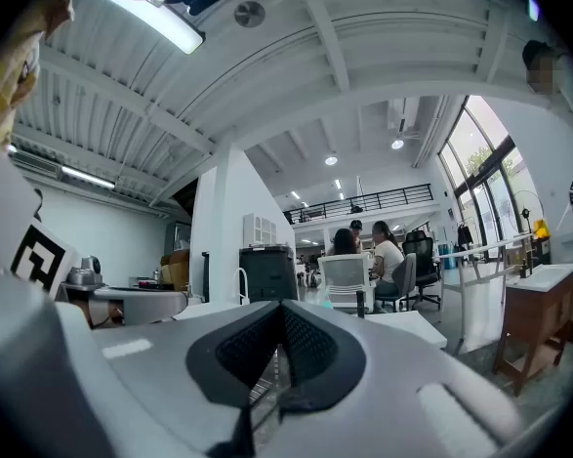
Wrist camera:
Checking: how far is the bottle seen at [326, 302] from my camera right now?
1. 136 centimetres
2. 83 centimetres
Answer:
2
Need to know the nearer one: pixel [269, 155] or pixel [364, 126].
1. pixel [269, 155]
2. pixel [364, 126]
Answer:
2
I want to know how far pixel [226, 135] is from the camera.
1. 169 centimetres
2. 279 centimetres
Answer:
1
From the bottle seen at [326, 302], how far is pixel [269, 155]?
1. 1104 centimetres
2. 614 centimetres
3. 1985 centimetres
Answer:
2
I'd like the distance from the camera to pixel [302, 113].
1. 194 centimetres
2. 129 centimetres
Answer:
2
